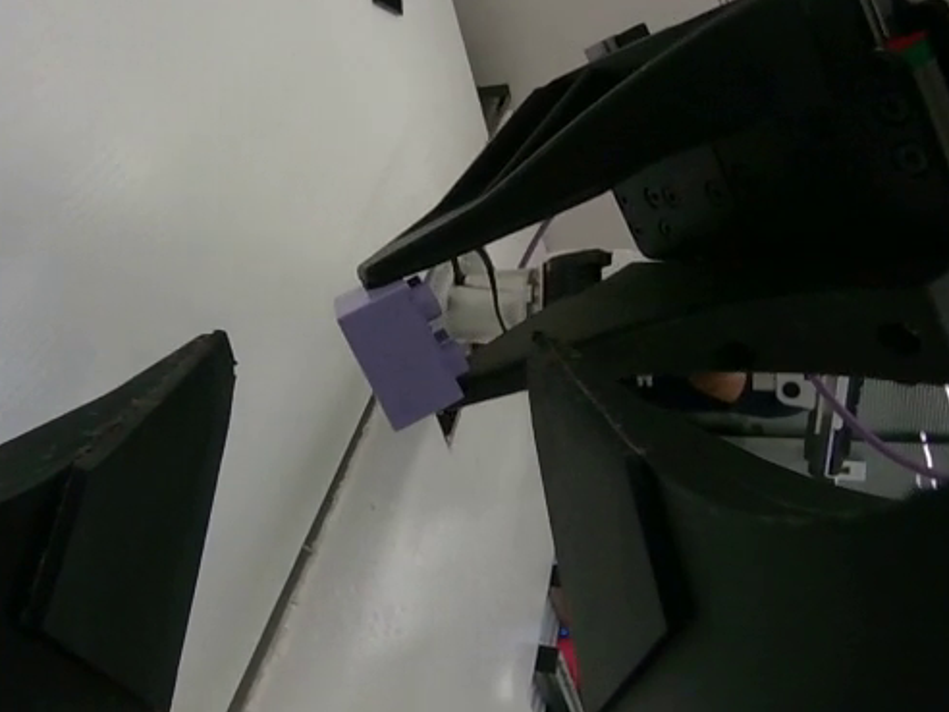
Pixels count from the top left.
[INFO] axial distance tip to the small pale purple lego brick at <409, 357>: 16 millimeters.
